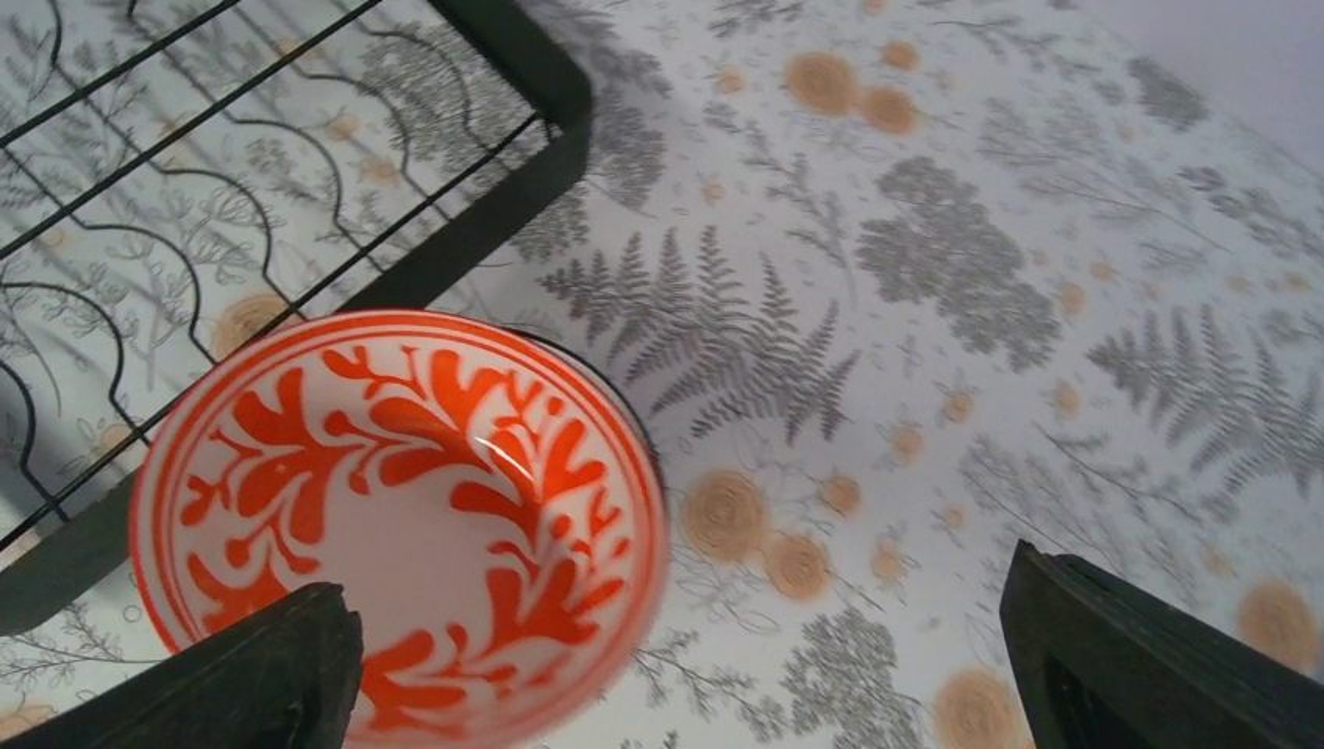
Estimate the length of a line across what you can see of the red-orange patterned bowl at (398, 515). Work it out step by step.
Actual size ≈ 11.4 cm
Edge pixels: (128, 529), (667, 529)
Size in pixels = 667 − 128 = 539 px
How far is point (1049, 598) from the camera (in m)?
0.083
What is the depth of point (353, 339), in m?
0.178
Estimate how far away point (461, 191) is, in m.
0.316
